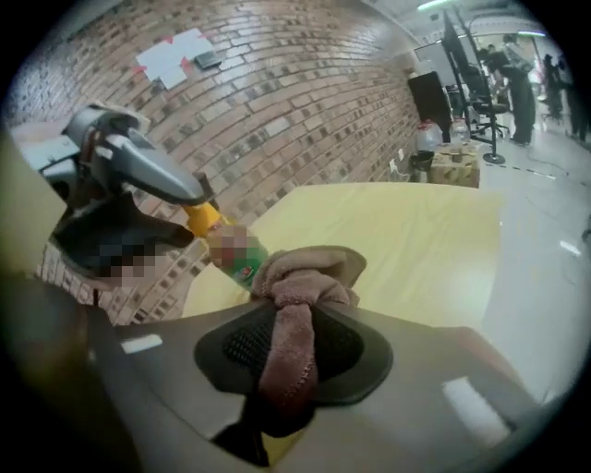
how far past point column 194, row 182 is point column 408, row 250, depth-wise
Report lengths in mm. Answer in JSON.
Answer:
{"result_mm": 32}
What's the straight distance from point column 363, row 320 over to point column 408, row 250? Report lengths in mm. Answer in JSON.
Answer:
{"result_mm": 120}
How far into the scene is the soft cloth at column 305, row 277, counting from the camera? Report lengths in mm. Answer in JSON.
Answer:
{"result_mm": 100}
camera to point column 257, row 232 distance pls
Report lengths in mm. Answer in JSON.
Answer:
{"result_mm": 452}
